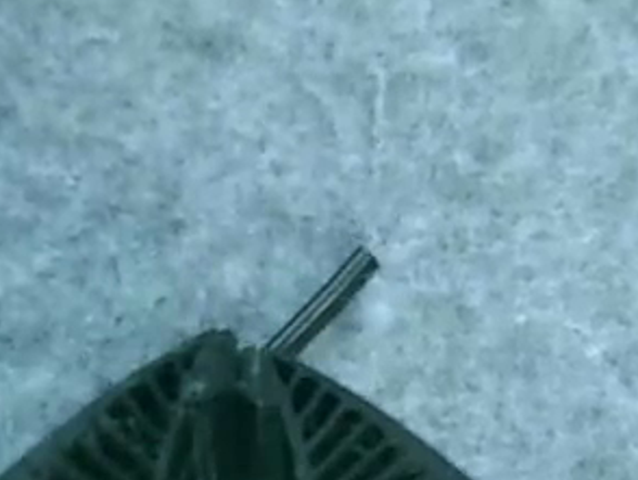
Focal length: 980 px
### What's the camera depth reading for the surface at (14,285)? [cm]
approximately 13.8 cm

### Checking: how far is the surface at (352,342) from my camera right now? [cm]
approximately 13.5 cm

### What distance separates the surface at (322,240) from the camera? [cm]
approximately 13.5 cm

### distance from camera to the surface at (404,196)? [cm]
approximately 13.5 cm

### Report the depth value at the surface at (198,131). [cm]
approximately 13.7 cm

### Any idea how far the surface at (352,342) is from the surface at (350,87)? [cm]
approximately 3.5 cm

